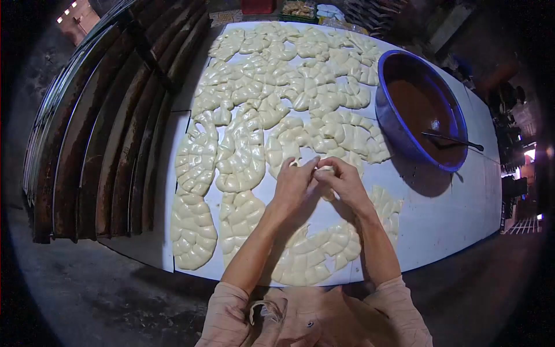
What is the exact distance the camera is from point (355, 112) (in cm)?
48.6

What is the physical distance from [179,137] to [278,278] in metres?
0.480

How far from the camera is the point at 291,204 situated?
335 mm

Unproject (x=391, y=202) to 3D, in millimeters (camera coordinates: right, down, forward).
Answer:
(332, 82, 438)

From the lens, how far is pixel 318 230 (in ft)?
1.376

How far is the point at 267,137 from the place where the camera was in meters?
0.466

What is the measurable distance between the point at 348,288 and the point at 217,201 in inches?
17.15

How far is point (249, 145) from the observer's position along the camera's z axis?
1.504ft

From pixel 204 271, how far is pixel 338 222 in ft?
1.237

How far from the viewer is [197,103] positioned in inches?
19.18

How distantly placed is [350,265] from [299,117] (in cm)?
43.3

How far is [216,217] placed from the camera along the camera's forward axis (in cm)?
42.4

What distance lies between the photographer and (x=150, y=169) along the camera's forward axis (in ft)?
1.327

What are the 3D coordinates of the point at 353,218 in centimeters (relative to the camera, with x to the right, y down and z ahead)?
(19.6, 11.4, 42.1)

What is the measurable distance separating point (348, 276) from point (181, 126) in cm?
65.4

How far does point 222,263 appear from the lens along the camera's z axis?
1.333ft

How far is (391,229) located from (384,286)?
0.198 metres

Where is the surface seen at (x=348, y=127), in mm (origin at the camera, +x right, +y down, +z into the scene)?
(203, -135, 471)

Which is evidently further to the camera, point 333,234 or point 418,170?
point 418,170

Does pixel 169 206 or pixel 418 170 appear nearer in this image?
pixel 169 206
